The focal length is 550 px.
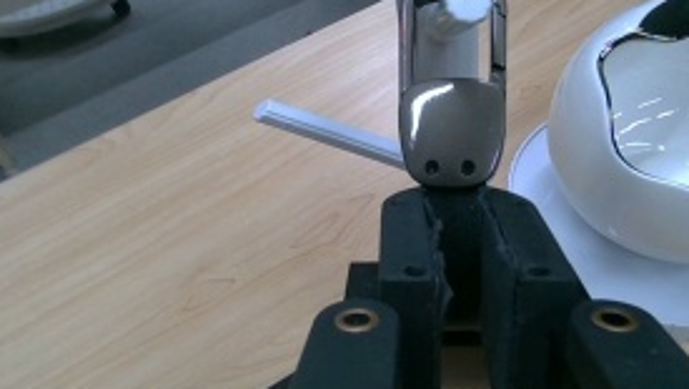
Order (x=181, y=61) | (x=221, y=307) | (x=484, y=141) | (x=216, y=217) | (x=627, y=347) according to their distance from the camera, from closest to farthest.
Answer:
(x=627, y=347)
(x=484, y=141)
(x=221, y=307)
(x=216, y=217)
(x=181, y=61)

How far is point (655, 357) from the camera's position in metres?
0.061

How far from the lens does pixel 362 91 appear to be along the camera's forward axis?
42.0 centimetres

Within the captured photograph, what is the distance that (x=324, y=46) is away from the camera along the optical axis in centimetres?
46.8

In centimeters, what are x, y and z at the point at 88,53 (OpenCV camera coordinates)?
(-73.8, -40.8, 166.5)

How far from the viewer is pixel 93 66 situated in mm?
1613

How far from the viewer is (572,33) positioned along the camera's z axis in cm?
43.1

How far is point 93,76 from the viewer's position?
5.186 ft

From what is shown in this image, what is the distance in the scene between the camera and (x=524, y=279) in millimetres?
76

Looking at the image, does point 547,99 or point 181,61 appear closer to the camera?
point 547,99

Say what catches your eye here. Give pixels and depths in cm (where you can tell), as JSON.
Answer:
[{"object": "white peg", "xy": [464, 1]}, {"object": "silver metal clip", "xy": [449, 129], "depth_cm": 10.8}]

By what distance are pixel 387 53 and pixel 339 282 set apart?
218 millimetres

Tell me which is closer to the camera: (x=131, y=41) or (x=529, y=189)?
(x=529, y=189)

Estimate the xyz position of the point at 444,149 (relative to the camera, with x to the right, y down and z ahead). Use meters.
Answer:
(0.021, -0.009, 0.110)

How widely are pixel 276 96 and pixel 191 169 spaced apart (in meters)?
0.089

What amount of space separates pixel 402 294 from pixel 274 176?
0.302 m

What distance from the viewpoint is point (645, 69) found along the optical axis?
0.279 meters

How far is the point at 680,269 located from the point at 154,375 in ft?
0.910
